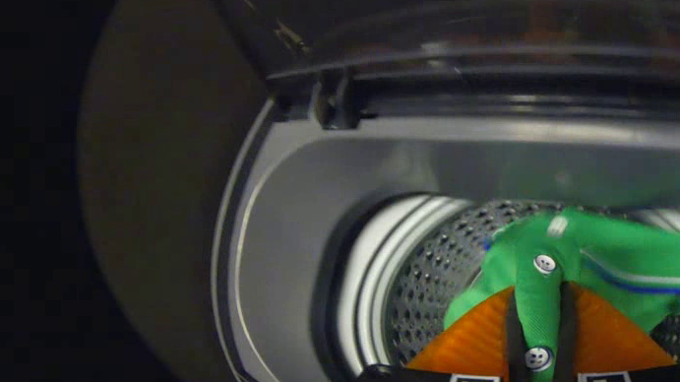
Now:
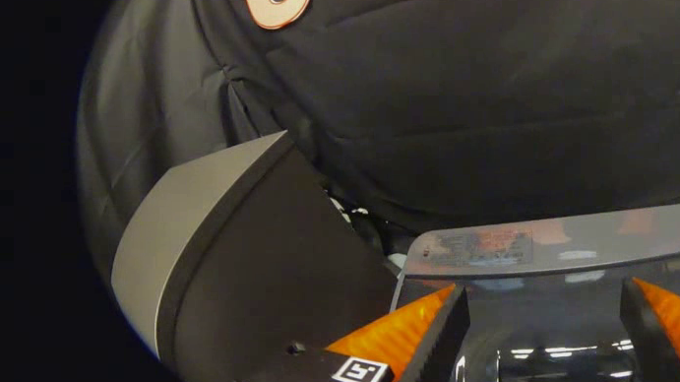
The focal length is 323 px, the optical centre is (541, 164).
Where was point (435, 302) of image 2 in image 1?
moved
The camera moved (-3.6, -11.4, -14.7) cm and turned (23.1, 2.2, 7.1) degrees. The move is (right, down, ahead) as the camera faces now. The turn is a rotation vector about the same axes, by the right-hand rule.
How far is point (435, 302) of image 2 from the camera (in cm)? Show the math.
In image 1: it moved, so can't triangulate
Depth by eye ~ 13.0 cm
